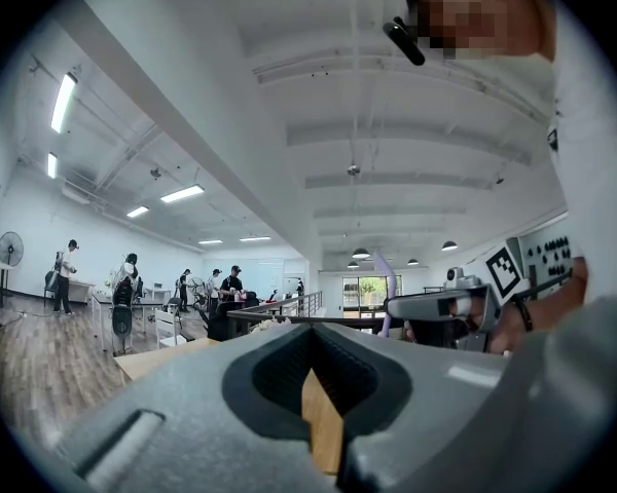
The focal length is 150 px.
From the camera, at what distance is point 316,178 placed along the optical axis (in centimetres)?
376.2

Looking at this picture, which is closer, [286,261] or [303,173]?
[303,173]

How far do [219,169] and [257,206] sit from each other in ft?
2.26

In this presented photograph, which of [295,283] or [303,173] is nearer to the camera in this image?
[303,173]

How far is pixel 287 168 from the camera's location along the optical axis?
266.9cm

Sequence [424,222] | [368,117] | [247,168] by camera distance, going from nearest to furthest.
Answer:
[247,168] < [368,117] < [424,222]

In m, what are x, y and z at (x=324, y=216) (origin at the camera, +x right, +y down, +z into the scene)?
(0.540, -1.037, 5.208)

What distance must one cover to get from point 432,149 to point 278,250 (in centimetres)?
570.2

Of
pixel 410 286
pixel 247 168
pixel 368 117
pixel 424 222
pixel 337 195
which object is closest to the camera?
pixel 247 168

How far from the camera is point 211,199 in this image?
4139 millimetres

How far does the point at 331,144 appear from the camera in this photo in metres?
2.65

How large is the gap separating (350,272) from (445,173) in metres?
4.76

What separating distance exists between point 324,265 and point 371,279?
6.865 ft

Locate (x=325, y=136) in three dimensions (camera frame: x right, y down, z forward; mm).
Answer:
(281, -1883, 2317)

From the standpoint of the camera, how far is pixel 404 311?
0.16m

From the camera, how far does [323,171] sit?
11.185ft

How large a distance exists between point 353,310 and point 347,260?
83.21 inches

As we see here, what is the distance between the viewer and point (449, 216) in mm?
4693

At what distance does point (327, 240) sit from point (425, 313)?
6480mm

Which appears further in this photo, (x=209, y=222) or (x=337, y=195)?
(x=209, y=222)

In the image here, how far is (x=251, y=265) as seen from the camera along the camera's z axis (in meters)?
5.96

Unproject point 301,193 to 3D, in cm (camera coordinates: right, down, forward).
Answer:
(-17.9, -140.4, 398.9)

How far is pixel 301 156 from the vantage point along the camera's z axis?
9.729ft
